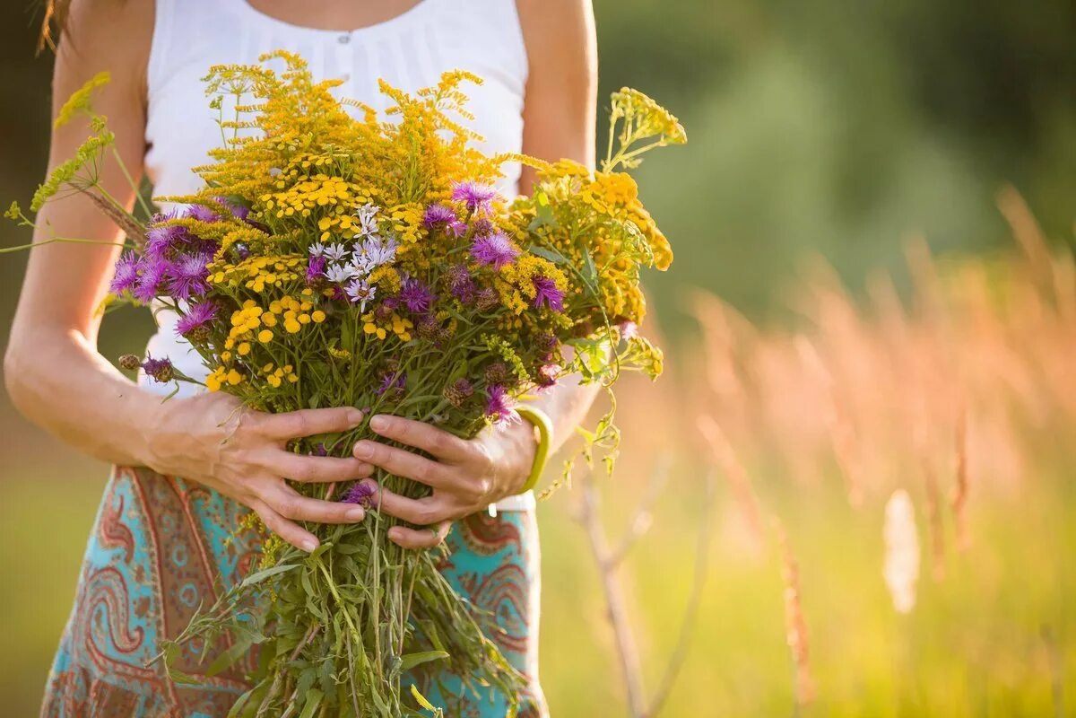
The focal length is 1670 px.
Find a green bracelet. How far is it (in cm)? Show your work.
Location: (542, 442)
Opposite edges: (533, 487), (537, 408)
Span in the image = sqrt((537 - 533)^2 + (487 - 408)^2) = 79 px
Actual span ≈ 6.3 cm
Depth = focal length * actual span / span in the image = 1670 * 6.3 / 79 = 133.2 cm
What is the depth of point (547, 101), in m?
1.45
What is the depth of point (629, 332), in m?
1.24
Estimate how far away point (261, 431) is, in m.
1.20
